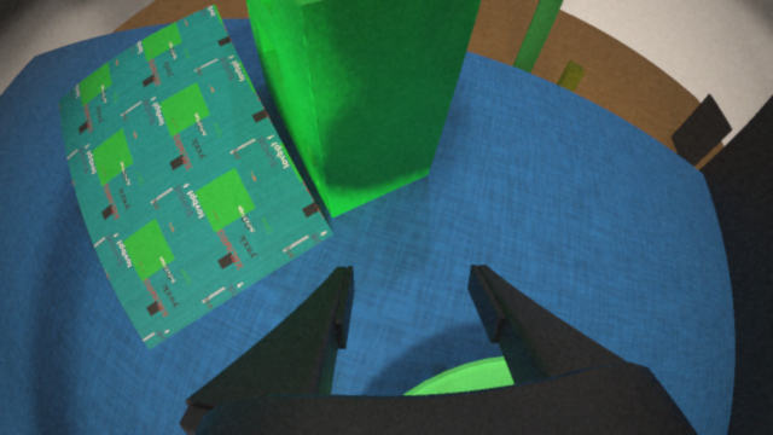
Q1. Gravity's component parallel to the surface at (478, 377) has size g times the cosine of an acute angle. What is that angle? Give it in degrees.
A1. 69°

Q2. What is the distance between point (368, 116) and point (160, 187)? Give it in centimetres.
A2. 13 cm

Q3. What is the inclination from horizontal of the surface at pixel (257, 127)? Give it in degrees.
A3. 28°

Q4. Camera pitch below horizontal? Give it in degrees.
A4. 62°

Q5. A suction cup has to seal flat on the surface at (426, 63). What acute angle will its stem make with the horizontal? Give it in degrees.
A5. 0°

